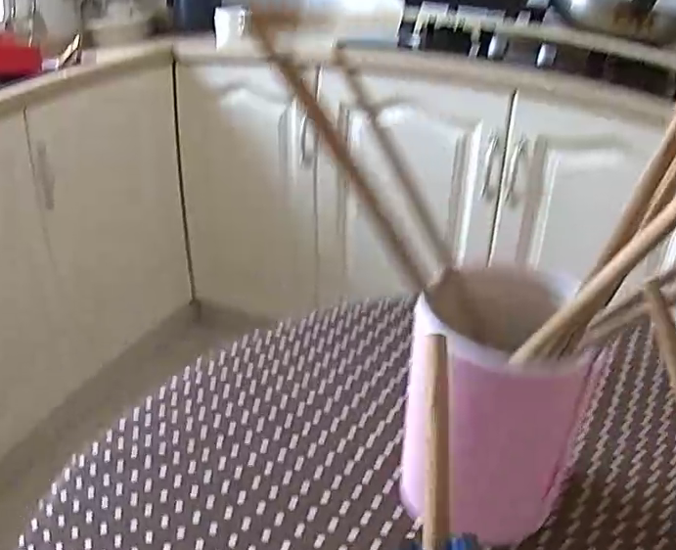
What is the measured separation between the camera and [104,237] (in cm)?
130.9

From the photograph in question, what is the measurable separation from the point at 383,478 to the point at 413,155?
37.65 inches

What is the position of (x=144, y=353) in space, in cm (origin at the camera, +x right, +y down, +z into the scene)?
(-50.7, 18.5, 150.9)

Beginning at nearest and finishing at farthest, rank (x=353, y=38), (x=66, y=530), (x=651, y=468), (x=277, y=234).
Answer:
(x=66, y=530) < (x=651, y=468) < (x=353, y=38) < (x=277, y=234)

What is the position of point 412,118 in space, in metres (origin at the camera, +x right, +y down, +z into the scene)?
(0.135, -0.307, 1.144)

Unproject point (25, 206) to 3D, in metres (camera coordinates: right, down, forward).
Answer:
(-0.619, -0.164, 1.084)

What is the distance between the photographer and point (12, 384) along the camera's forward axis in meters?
1.129

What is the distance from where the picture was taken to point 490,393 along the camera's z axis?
21.3 cm

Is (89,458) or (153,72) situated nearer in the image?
(89,458)

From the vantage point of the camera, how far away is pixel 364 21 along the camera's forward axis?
164.9cm

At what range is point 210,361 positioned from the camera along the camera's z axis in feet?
1.258

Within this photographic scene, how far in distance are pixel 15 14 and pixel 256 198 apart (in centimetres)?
96.5

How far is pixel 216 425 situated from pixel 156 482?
0.052m

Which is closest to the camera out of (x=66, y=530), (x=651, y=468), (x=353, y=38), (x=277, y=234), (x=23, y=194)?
(x=66, y=530)

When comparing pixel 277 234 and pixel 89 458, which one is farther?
pixel 277 234

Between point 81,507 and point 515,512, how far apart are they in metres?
0.215

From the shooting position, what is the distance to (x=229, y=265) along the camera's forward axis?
1561 millimetres

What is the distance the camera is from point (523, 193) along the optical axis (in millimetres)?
1092

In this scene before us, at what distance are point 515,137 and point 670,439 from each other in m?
0.832

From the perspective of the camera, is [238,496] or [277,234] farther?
[277,234]

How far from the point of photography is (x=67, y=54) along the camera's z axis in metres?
1.217

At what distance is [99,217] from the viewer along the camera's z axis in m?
1.281

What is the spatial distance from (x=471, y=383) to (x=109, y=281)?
1284 millimetres
